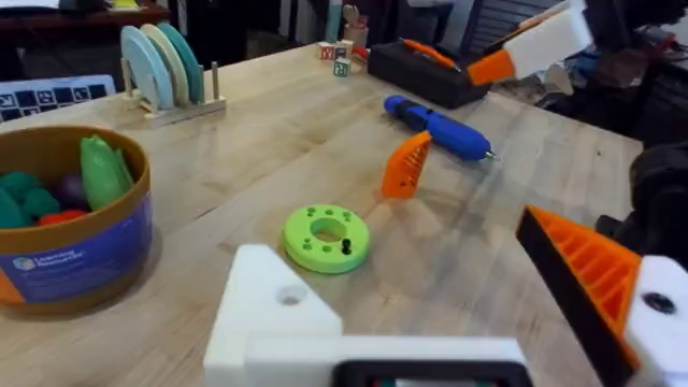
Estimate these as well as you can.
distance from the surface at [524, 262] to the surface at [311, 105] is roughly 16.9 inches
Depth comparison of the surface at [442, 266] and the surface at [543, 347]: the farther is the surface at [442, 266].
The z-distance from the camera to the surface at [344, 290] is 14.4 inches.
